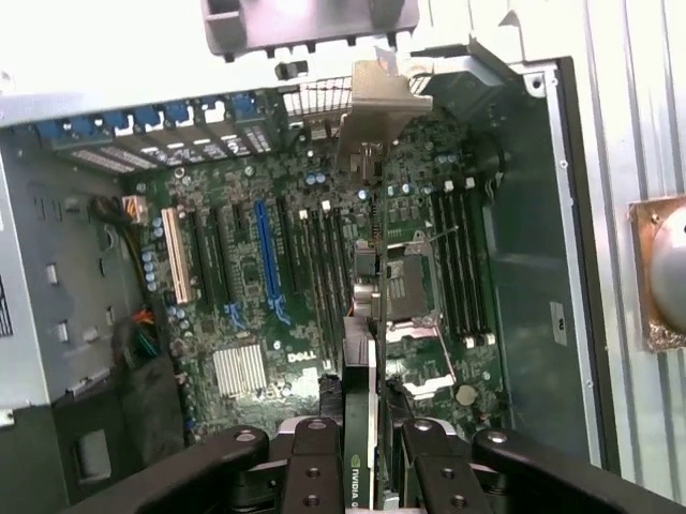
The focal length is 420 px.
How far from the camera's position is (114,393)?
0.280 metres

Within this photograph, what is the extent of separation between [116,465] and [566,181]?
1.112 feet

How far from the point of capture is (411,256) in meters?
0.401

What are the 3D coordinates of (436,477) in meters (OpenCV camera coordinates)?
(0.018, 0.042, 0.082)

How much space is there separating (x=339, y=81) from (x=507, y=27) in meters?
0.109

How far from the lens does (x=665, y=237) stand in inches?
16.42

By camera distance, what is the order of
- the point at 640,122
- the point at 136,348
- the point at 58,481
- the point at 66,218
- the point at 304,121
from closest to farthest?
the point at 58,481, the point at 66,218, the point at 136,348, the point at 304,121, the point at 640,122

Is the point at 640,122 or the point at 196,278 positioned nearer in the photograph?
the point at 196,278

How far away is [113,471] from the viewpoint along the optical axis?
0.893ft

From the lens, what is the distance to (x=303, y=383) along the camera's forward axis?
0.403m

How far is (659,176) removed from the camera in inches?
17.09

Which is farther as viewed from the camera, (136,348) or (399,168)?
(399,168)

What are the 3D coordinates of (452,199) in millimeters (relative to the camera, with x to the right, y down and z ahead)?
(104, -59, 398)

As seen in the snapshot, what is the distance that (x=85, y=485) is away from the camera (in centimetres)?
26.2

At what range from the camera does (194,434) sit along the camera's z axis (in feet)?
1.312

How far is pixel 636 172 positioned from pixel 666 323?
0.160 m

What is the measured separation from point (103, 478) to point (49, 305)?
0.116m

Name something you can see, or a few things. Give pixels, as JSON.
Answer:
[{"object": "gpu", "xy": [372, 321]}]
